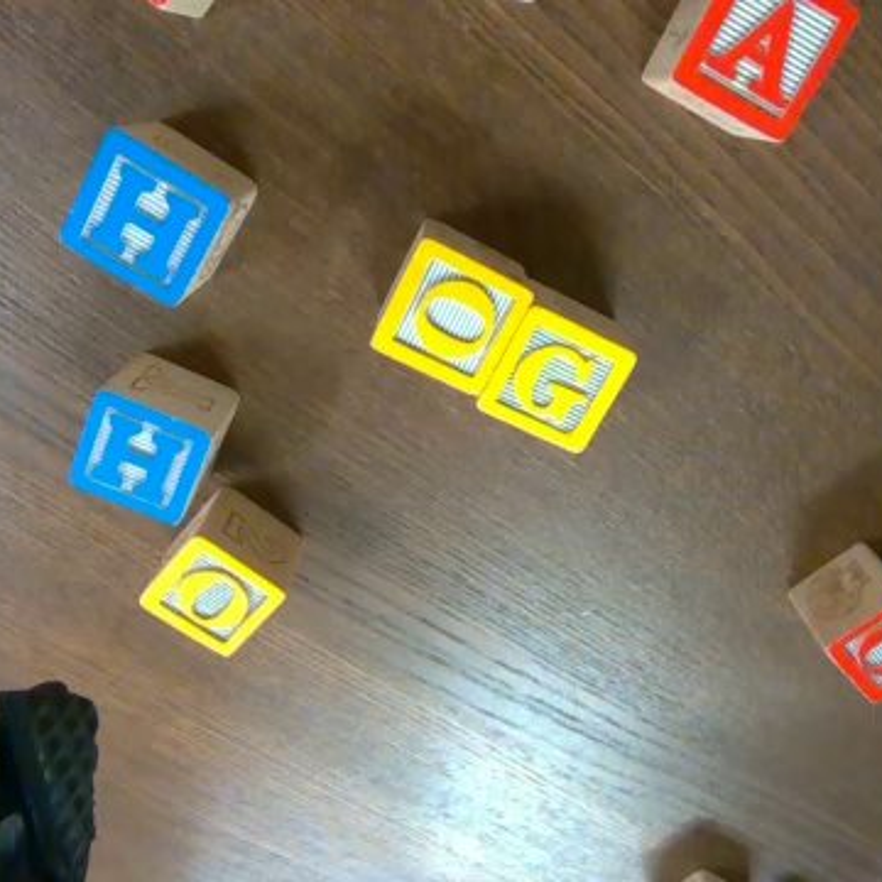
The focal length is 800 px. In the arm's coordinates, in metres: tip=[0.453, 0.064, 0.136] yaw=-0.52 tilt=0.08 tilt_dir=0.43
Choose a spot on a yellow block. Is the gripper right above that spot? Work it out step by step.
Yellow block: at (564, 371)
Going straight down, the gripper lands at: (462, 400)
Error right in the image ~ 0.026 m
Error up in the image ~ 0.008 m
Image right, in the arm's axes = (cos(yaw), sin(yaw)) = (cos(-0.52), sin(-0.52)) = (0.868, -0.497)
Image up, in the arm's axes = (-sin(yaw), cos(yaw)) = (0.497, 0.868)
Move = error right * image right + error up * image up = 0.026 * (0.868, -0.497) + 0.008 * (0.497, 0.868) = (0.027, -0.006) m
Goal = tip + move = (0.453, 0.064) + (0.027, -0.006) = (0.480, 0.058) m
Distance to move = sqrt(0.027**2 + (-0.006)**2) = 0.028 m
Lined up (within 0.02 m)? 0.028 >= 0.02, so no
